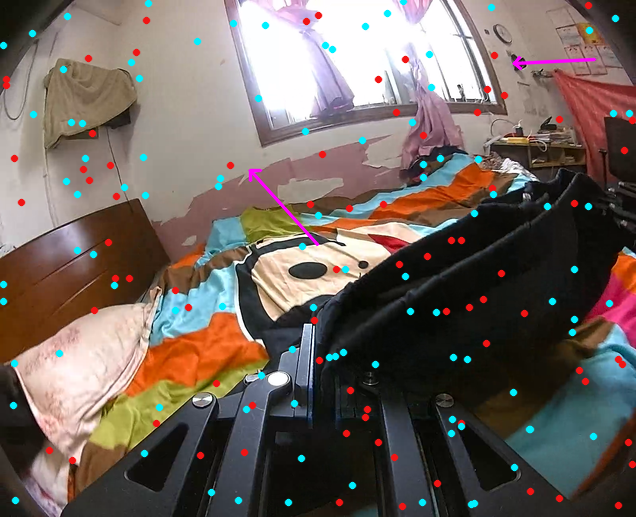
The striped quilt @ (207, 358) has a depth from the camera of 48.7 cm.
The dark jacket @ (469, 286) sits 7.7 cm from the camera.
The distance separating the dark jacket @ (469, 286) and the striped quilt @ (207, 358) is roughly 55.2 cm.
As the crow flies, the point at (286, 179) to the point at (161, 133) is 86.7 cm.
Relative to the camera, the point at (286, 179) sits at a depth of 129.5 cm.
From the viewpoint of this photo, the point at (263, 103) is 110.4 cm away.
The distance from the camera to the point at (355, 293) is 10.1 cm.
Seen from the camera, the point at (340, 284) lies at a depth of 62.4 cm.
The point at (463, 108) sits 111.2 cm from the camera.
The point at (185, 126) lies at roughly 109.6 cm from the camera.
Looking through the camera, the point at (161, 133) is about 108.7 cm away.
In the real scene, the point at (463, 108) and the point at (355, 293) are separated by 171.8 cm, point to point.
